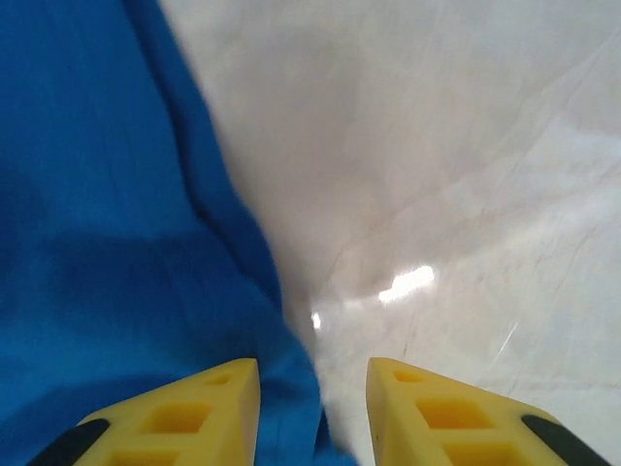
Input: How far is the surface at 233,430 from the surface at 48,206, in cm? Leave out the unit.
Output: 6.9
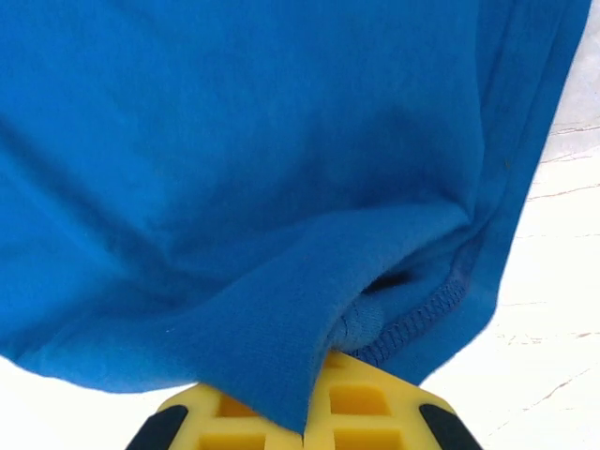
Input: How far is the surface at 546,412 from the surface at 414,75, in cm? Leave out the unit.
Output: 16.6
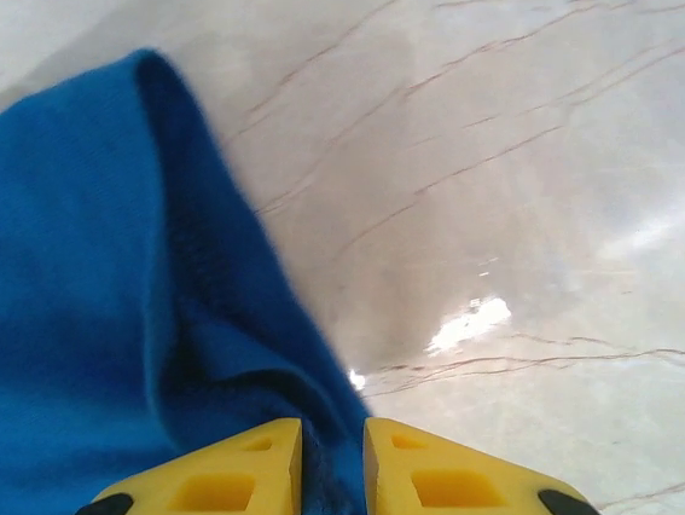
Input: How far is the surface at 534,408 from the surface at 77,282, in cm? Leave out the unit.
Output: 10.4
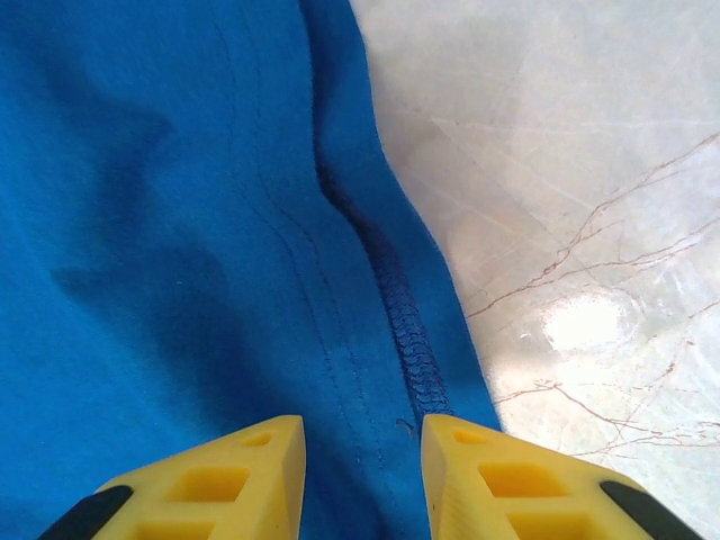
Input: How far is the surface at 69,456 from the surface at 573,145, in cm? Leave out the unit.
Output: 14.9
